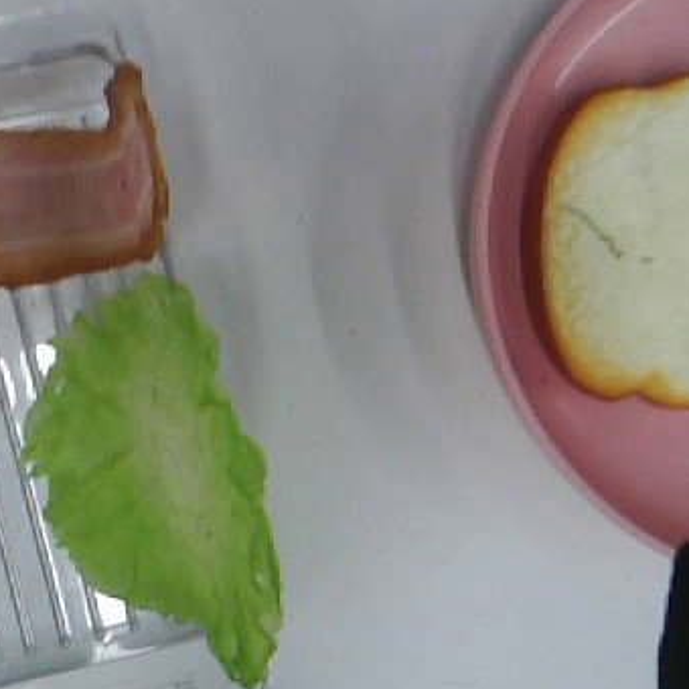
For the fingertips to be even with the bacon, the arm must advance 19.5 centimeters.
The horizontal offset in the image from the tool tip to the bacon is 6.8 centimeters to the left.
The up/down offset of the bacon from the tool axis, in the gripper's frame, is 0.9 centimeters up.
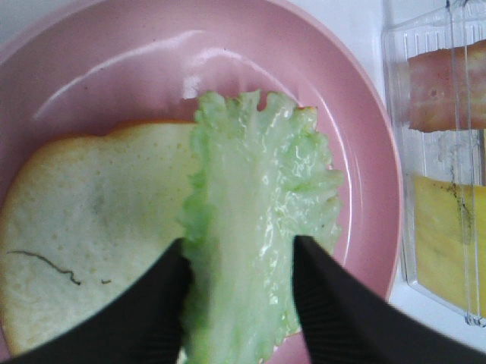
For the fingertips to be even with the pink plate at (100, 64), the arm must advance 4.1 centimeters.
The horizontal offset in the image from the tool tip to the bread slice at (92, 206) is 5.0 centimeters to the left.
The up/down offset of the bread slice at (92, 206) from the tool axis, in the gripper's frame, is 1.5 centimeters up.
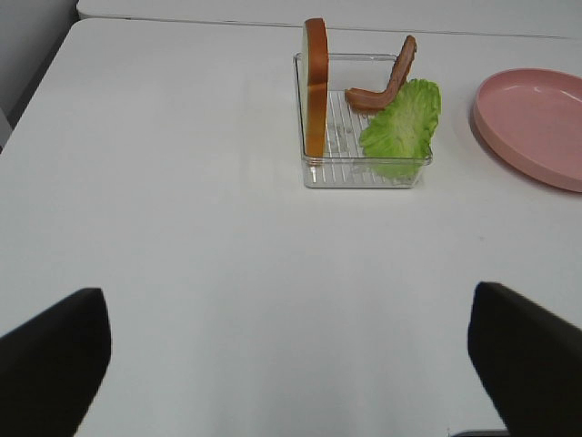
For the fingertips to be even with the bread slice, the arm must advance 34.3 centimeters.
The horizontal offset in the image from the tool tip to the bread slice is 2.9 centimeters to the right.
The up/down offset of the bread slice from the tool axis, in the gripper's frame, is 4.8 centimeters up.
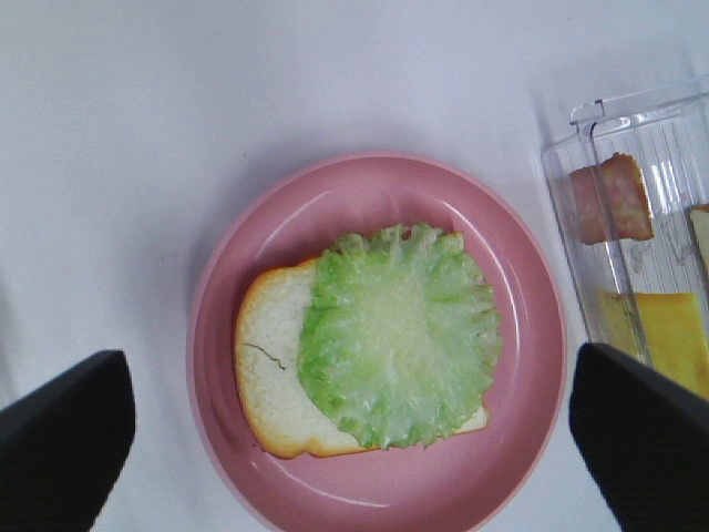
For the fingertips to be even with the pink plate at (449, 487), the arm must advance 13.8 centimeters.
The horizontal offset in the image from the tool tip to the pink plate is 5.7 centimeters to the right.
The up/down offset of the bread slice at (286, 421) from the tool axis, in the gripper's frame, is 10.7 centimeters down.
